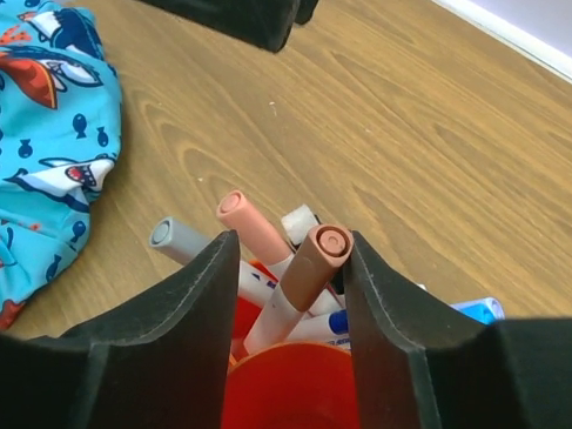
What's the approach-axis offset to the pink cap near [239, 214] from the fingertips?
~0.4 inches
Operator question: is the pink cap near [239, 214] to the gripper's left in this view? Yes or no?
yes
